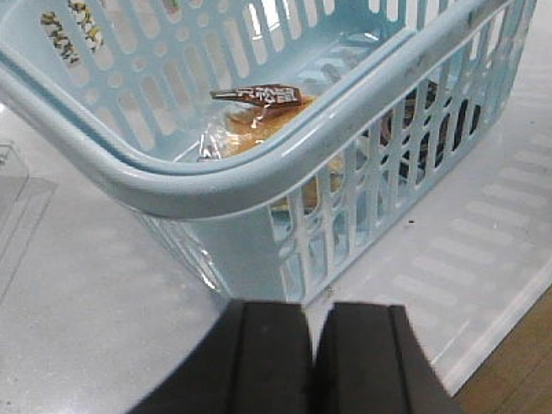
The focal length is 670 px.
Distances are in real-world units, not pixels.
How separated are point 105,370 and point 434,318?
0.668 feet

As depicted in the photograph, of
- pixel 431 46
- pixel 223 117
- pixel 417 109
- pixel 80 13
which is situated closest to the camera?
pixel 431 46

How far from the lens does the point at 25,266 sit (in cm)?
48.3

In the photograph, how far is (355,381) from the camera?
8.9 cm

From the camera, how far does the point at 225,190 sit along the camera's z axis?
254 millimetres

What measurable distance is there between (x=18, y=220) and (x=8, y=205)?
0.064 feet

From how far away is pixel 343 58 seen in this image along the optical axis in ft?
1.81

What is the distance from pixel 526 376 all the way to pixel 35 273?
93.6 centimetres

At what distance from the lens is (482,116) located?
464mm

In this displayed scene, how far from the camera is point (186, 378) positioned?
0.09 meters

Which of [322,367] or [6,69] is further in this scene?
[6,69]

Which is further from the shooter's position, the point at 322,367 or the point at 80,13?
the point at 80,13

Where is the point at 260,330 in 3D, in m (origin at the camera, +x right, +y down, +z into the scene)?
(-0.002, 0.019, 0.103)

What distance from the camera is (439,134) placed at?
45.7 centimetres

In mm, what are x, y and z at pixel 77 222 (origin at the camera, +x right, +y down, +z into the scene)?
(-143, 11, 500)

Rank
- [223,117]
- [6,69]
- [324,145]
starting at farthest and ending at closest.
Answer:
[223,117], [6,69], [324,145]

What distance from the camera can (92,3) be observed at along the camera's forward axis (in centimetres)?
41.0

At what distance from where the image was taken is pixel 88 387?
419 millimetres

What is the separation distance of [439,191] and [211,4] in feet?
0.68

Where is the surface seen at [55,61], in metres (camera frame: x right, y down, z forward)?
(-0.130, -0.086, 0.409)

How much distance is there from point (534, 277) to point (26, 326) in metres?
0.33

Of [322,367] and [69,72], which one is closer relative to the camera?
[322,367]

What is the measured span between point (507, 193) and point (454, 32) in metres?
0.18
